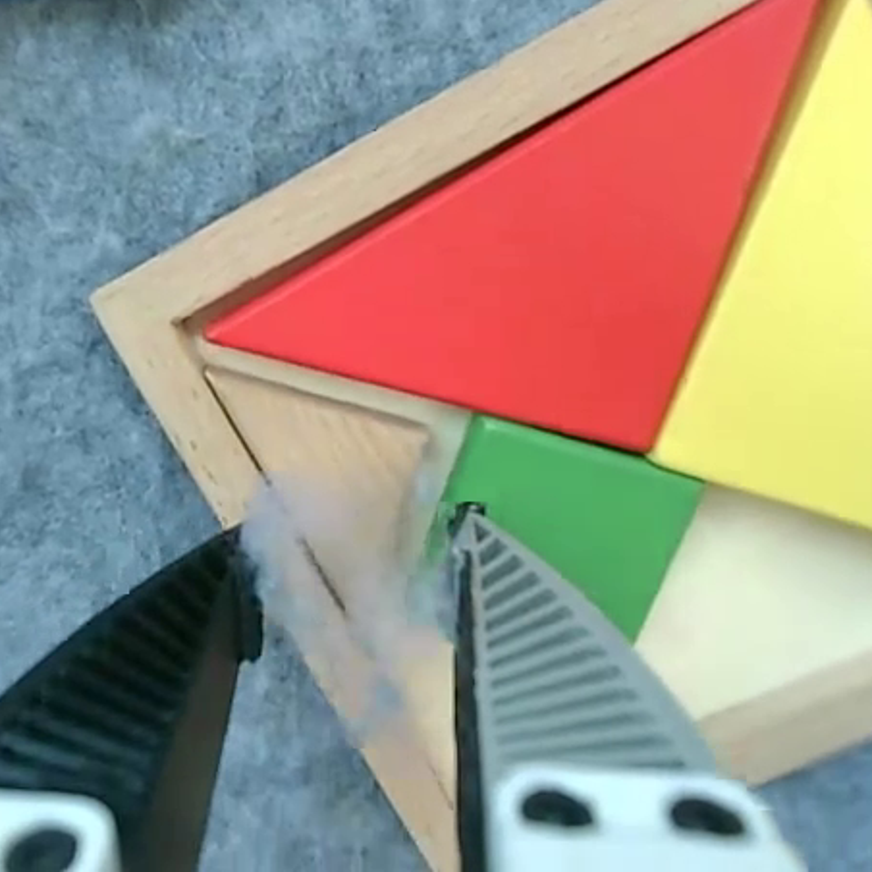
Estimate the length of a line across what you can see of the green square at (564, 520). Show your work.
Actual size ≈ 3.5 cm
Edges: (452, 475), (670, 562)
Size in the image = √((670 − 452)² + (562 − 475)²) = 235 px
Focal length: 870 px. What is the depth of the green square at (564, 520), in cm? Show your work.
Distance from the camera = focal length × actual size ÷ size in the image = 870 × 3.5 ÷ 235 = 13.0 cm
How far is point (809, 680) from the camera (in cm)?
14.2
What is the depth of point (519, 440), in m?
0.127
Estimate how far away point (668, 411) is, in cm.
12.5
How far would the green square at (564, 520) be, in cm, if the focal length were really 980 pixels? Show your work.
Distance from the camera = focal length × actual size ÷ size in the image = 980 × 3.5 ÷ 235 = 14.6 cm
